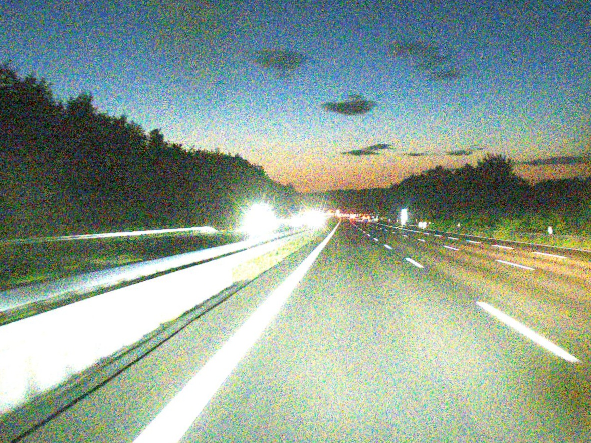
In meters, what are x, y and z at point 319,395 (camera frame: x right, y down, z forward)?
(0.21, 1.47, 7.19)

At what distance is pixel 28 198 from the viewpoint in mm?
68720

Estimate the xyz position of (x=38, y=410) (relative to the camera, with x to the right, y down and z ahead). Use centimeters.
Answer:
(-214, 151, 700)

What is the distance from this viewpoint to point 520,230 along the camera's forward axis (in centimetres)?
6884

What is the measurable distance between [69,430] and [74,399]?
4.33 feet

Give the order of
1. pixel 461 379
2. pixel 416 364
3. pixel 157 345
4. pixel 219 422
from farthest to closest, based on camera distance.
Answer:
pixel 157 345 > pixel 416 364 > pixel 461 379 > pixel 219 422

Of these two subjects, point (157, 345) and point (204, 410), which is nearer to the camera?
point (204, 410)

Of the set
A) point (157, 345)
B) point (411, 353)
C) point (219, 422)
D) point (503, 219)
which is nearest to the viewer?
point (219, 422)

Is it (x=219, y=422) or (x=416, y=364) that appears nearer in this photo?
(x=219, y=422)

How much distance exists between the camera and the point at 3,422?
22.1 ft

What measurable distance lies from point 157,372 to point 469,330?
489 cm

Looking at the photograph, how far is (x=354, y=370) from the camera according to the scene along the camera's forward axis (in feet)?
27.5

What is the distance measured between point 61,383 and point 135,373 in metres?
0.69

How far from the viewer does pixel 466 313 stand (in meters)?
13.3

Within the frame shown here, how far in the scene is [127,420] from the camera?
6.38 metres

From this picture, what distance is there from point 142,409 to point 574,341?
5.78m

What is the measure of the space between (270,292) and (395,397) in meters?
10.1

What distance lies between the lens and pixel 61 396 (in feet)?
24.6

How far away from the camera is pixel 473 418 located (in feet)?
20.6

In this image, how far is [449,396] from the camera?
7089mm

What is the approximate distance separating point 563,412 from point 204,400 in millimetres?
3023

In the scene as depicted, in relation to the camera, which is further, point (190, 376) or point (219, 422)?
point (190, 376)

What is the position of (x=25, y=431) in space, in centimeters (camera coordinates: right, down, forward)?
(-201, 149, 625)
